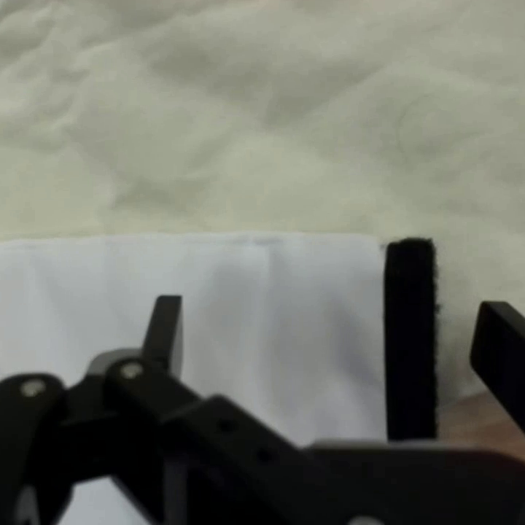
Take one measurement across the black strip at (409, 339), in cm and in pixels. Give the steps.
Physical span ≈ 1.5 cm
Endpoints: (383, 339), (435, 339)
Span in the image = 435 - 383 = 52 px
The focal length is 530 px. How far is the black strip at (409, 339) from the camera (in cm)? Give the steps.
Distance = focal length × physical span / span in the image = 530 × 1.5 / 52 = 15.3 cm
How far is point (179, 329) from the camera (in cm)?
13.8
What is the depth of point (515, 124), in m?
0.160
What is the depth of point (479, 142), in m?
0.164
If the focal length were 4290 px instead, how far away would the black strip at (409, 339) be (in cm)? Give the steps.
Distance = focal length × physical span / span in the image = 4290 × 1.5 / 52 = 123.8 cm
